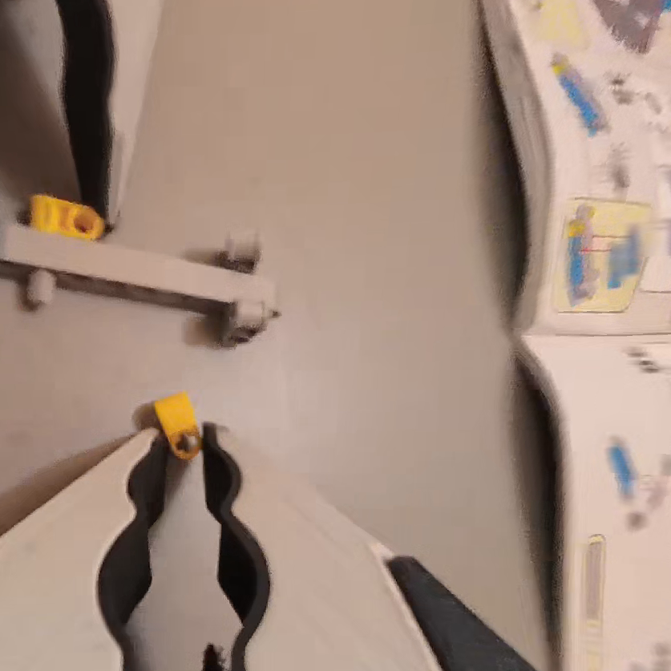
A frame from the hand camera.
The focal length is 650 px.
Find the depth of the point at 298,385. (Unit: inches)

6.9 inches

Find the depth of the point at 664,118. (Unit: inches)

10.2 inches

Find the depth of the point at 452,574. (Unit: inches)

7.5 inches

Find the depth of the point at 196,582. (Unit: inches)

5.7 inches

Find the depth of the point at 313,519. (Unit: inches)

4.0 inches

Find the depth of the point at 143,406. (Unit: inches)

5.9 inches

